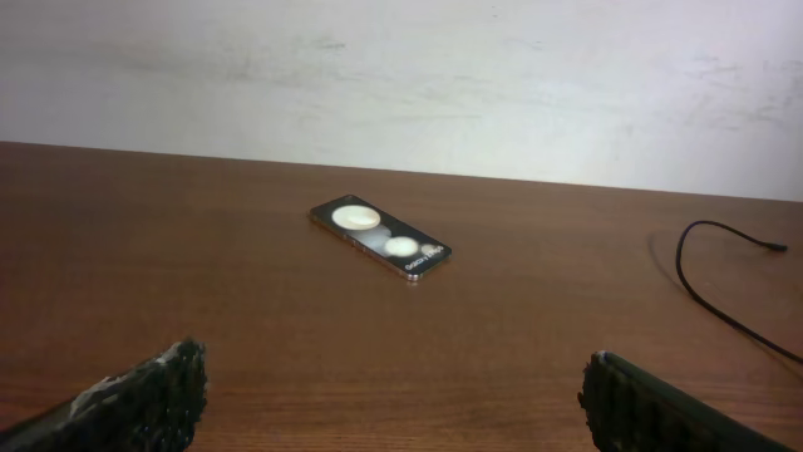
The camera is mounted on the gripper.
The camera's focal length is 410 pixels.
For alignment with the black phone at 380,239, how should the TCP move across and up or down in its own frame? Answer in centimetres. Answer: left 2.4 cm; down 13.9 cm
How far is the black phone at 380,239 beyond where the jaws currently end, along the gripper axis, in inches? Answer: 12.9 in
